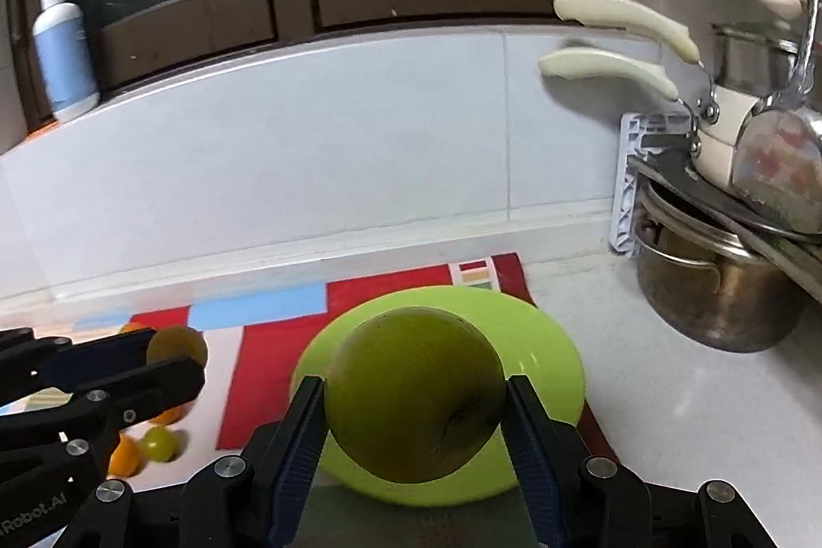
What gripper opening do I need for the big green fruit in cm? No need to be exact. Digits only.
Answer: 4
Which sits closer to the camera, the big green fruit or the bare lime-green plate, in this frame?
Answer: big green fruit
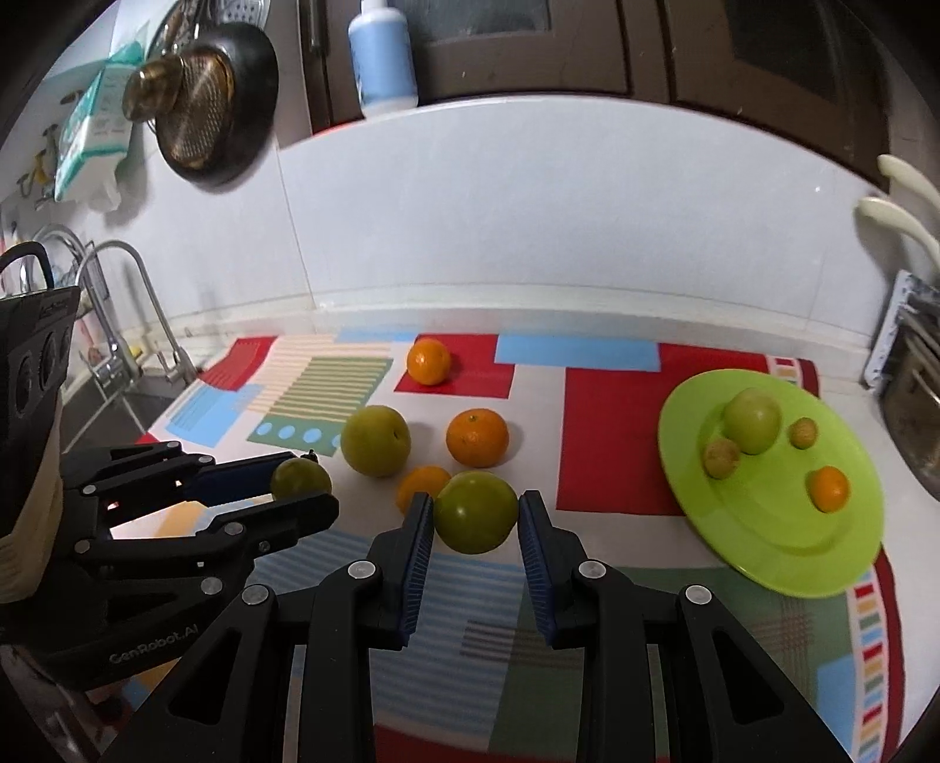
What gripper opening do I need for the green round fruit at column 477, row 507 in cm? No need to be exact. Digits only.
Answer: 3
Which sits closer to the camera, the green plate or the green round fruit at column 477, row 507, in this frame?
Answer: green round fruit
